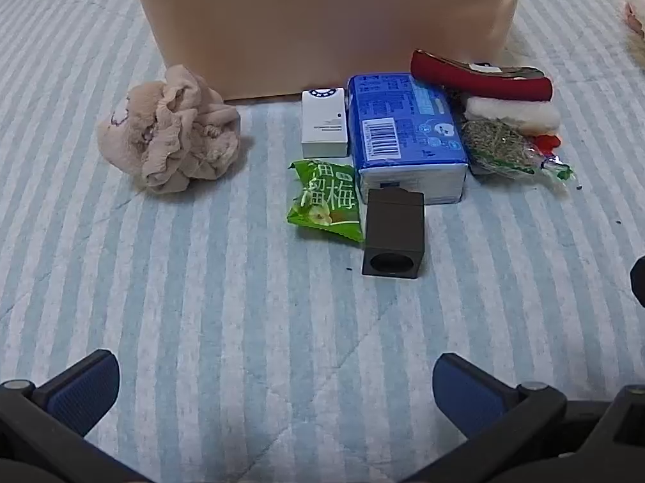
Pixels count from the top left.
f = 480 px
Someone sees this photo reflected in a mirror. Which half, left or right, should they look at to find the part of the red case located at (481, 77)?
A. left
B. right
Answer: A. left
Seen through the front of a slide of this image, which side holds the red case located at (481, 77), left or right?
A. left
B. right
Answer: B. right
